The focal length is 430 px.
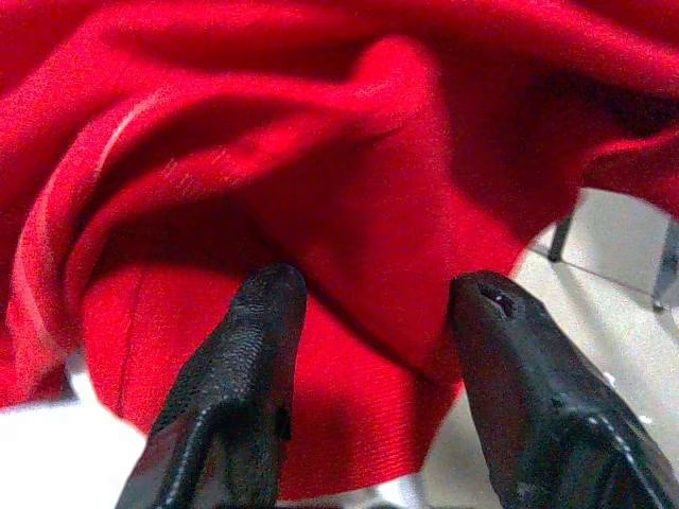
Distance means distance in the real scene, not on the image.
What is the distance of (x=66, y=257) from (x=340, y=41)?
6.8 cm

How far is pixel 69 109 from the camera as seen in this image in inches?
3.11

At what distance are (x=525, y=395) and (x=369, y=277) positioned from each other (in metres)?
0.04

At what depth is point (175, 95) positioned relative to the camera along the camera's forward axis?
0.228 ft

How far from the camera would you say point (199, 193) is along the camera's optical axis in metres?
0.08

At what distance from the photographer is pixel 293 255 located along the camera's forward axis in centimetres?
10.0

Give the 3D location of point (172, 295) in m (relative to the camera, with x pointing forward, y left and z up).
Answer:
(0.102, 0.041, -0.010)

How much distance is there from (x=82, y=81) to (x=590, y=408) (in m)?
0.10

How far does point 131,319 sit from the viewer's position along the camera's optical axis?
99mm

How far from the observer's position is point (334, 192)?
82 mm

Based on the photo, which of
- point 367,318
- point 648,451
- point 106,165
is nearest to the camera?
point 648,451

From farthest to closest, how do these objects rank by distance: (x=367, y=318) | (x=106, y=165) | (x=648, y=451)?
(x=367, y=318) → (x=106, y=165) → (x=648, y=451)

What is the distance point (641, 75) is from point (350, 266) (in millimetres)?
64

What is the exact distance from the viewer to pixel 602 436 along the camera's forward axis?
5.5cm

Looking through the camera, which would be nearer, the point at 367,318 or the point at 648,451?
the point at 648,451

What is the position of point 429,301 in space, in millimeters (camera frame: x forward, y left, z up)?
(96, -19, -10)

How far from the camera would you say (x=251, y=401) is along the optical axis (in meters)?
0.06

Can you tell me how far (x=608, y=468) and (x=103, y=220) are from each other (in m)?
0.09

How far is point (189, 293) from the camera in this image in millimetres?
103

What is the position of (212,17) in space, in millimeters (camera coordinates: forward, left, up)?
(73, 22, 40)

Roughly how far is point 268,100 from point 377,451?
3.41 inches

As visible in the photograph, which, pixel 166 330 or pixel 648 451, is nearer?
pixel 648 451

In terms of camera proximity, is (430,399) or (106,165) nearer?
(106,165)
